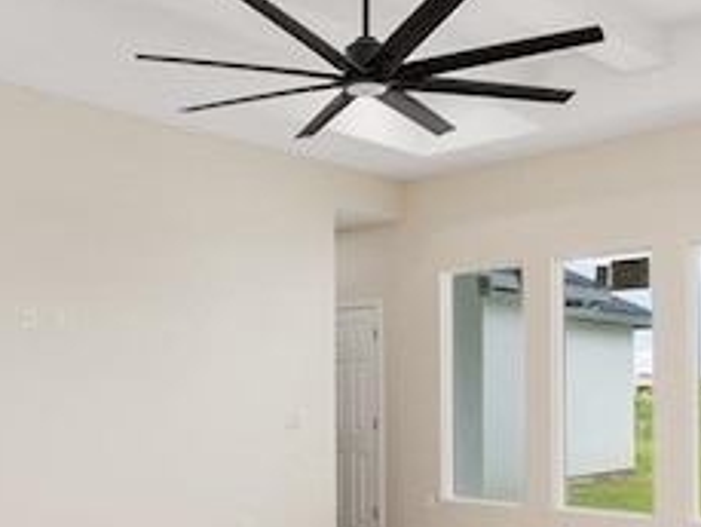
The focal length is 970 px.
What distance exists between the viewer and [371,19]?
5446mm

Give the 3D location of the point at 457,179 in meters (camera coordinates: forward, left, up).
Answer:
(7.70, -0.81, 0.61)

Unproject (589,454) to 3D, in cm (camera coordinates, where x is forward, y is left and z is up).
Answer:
(703, -172, -140)

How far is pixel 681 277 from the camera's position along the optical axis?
643cm

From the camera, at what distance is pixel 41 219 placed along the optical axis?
18.0 feet

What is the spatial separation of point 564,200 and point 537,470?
1917 millimetres

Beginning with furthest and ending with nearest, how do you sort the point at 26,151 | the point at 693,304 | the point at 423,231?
the point at 423,231, the point at 693,304, the point at 26,151

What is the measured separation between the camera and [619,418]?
271 inches

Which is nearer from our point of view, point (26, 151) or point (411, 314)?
point (26, 151)

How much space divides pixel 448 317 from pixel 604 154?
1.71m

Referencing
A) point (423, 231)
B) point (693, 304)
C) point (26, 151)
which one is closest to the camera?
point (26, 151)

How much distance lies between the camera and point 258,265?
266 inches

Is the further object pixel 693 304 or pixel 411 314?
pixel 411 314

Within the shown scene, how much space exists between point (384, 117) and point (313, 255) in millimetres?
1099

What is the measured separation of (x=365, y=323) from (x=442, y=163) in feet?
5.23

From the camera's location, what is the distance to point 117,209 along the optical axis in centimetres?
590

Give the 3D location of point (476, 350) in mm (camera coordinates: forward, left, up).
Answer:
(7843, -993, -725)

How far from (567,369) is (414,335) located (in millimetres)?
1297

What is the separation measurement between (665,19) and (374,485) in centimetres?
415

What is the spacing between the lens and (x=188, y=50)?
543 cm

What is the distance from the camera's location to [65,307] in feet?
18.2

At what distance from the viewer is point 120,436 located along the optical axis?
572cm

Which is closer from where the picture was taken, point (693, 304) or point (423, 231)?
point (693, 304)
